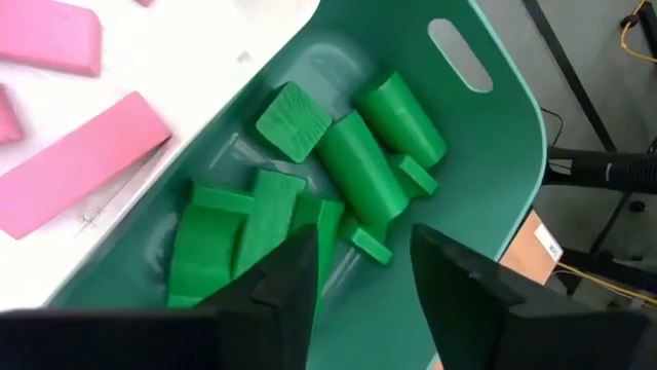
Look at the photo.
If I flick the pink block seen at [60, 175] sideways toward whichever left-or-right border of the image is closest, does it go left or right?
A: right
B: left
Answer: B
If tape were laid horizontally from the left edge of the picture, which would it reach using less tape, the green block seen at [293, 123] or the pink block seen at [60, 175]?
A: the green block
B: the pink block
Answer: B
